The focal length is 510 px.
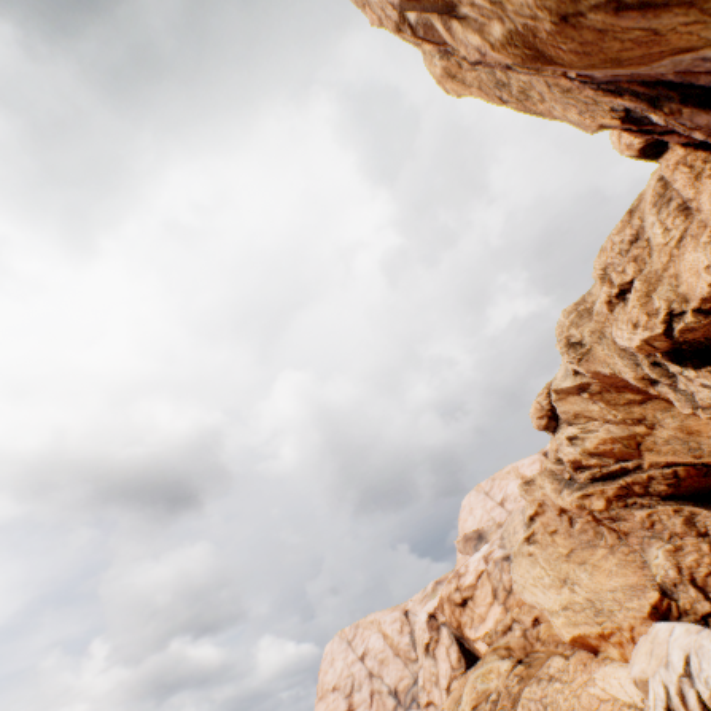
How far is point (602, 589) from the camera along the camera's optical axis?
43.6m

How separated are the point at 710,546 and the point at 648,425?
31.0 ft

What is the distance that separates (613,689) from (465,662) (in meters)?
30.9

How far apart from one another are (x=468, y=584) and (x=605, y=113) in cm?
6755

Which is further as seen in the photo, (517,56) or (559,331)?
(559,331)

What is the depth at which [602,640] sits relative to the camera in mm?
44235

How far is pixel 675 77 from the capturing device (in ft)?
25.6

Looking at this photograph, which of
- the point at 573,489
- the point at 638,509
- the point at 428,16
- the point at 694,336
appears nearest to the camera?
the point at 428,16

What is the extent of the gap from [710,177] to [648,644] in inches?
1332

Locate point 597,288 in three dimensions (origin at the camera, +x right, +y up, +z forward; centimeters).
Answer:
(1553, 430, 3290)

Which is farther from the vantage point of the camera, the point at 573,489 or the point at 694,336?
the point at 573,489

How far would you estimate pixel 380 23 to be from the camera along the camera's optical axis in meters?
8.58

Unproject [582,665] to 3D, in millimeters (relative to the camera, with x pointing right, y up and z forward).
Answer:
(20382, -27744, 46051)

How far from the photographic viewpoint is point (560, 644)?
5308 centimetres

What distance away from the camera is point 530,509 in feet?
164

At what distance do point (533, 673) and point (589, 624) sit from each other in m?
9.99

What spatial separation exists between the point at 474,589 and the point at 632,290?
59.0 metres

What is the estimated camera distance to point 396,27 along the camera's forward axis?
820cm

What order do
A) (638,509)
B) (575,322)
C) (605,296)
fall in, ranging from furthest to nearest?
(638,509)
(575,322)
(605,296)

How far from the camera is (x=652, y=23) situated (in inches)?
194

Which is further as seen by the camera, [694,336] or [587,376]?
[587,376]

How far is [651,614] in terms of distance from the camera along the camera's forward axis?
39.3 m

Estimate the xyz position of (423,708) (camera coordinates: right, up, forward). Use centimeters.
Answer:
(968, -4974, 7218)
